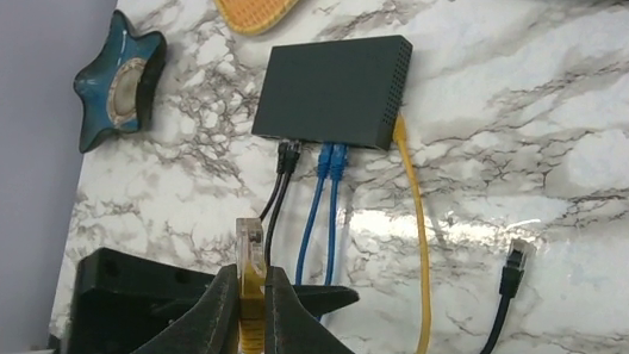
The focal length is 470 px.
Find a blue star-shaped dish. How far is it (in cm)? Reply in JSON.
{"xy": [116, 87], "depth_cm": 72.1}
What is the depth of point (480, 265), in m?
0.37
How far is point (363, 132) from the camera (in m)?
0.42
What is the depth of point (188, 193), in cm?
59.5
